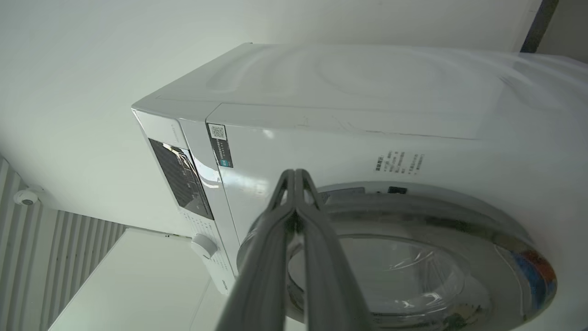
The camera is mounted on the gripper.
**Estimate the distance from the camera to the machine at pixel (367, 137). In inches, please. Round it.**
About 9 inches.

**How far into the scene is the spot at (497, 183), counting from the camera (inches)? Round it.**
About 9 inches.

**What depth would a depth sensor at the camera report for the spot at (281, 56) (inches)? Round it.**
About 22 inches.

